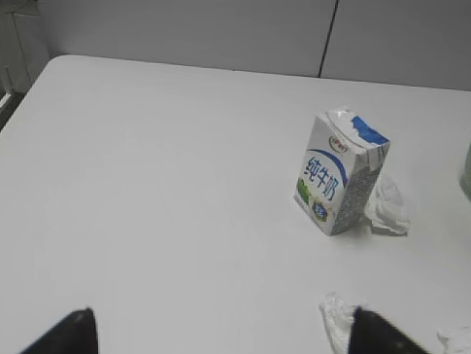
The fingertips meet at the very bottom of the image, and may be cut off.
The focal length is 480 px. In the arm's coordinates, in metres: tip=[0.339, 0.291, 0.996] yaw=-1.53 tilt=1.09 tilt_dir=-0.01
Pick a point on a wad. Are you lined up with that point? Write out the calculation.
Wad: pixel (336, 321)
Spot straight below the gripper: below the picture
Gap right in the picture ≈ 0.128 m
Gap up in the picture ≈ 0.155 m
Picture right, in the arm's axes = (cos(yaw), sin(yaw)) = (cos(-1.53), sin(-1.53)) = (0.041, -0.999)
Picture up, in the arm's axes = (-sin(yaw), cos(yaw)) = (0.999, 0.041)
Move = gap right × picture right + gap up × picture up = 0.128 × (0.041, -0.999) + 0.155 × (0.999, 0.041) = (0.160, -0.122) m
New position = tip + move = (0.339, 0.291) + (0.160, -0.122) = (0.499, 0.169) m
Length of the move = √(0.160² + (-0.122)²) = 0.201 m
Lined up (within 0.02 m)? 0.201 ≥ 0.02, so no
